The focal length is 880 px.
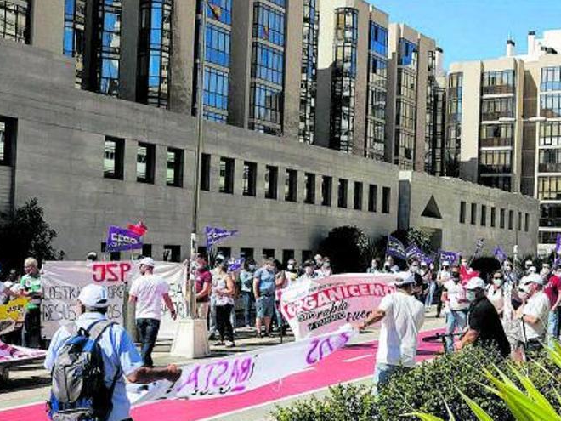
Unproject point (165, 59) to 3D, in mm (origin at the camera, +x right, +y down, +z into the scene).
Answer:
(-6640, -8731, 51097)

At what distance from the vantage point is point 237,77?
188 ft

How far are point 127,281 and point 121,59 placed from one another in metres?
35.1

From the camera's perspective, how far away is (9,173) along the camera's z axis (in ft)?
97.5

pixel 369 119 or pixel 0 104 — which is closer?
pixel 0 104

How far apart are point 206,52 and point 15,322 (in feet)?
129

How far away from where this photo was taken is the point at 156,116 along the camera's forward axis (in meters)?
38.4

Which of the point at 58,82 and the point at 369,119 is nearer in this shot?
the point at 58,82

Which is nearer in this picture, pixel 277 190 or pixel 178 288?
pixel 178 288

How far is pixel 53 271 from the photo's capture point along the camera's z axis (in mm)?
16811

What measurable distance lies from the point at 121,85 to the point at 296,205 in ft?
41.6

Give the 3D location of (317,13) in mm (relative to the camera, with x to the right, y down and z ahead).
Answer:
(2950, -15723, 70190)

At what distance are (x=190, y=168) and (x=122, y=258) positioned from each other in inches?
251

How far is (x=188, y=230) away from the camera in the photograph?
4020 cm

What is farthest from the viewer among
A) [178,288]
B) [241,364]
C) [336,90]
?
[336,90]

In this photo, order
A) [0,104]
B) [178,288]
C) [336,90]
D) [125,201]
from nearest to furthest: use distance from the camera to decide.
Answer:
[178,288]
[0,104]
[125,201]
[336,90]

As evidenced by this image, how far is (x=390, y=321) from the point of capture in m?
9.28

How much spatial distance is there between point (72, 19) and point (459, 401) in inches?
1727

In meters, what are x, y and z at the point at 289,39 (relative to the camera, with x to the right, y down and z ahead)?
(0.62, -11.73, 60.51)

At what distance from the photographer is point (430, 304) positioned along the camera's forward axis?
3113 cm

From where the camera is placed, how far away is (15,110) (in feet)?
97.7

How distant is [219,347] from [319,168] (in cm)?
3254

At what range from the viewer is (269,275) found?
21.1 metres
